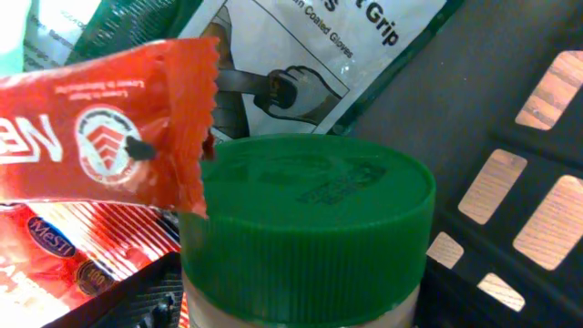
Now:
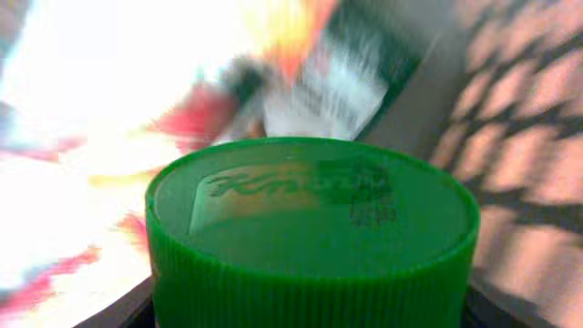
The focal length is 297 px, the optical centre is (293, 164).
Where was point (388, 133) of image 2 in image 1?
[450, 68]
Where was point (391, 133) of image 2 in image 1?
[454, 68]
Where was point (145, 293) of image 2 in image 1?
on the gripper
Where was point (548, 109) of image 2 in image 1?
out of view
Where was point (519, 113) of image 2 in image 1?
out of view
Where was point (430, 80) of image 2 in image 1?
out of view
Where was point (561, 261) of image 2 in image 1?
out of view
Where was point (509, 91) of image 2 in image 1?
out of view
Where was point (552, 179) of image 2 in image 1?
out of view
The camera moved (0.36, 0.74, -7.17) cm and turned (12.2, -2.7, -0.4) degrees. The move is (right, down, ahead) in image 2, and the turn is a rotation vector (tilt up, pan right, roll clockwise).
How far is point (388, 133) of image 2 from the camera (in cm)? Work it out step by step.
In image 1: (450, 68)
Lens distortion: small
Without the rotation = (450, 68) rotated by (-12.2, 2.7, 0.4) degrees = (461, 134)
Shift in x = 461 - 388 = 73 px
Pixels from centre = 461 - 293 = 168 px
Depth = (focal length × move right - pixels from centre × move ahead) / shift = (297 × 0.36 - 168 × (-7.17)) / 73 = (106.92 - (-1204.56)) / 73 = 1311.48 / 73 = 18.0 cm
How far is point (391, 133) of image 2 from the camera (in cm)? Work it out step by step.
In image 1: (454, 68)
Lens distortion: small
Without the rotation = (454, 68) rotated by (-12.2, 2.7, 0.4) degrees = (465, 134)
Shift in x = 465 - 391 = 74 px
Pixels from centre = 465 - 293 = 172 px
Depth = (focal length × move right - pixels from centre × move ahead) / shift = (297 × 0.36 - 172 × (-7.17)) / 74 = (106.92 - (-1233.24)) / 74 = 1340.16 / 74 = 18.1 cm
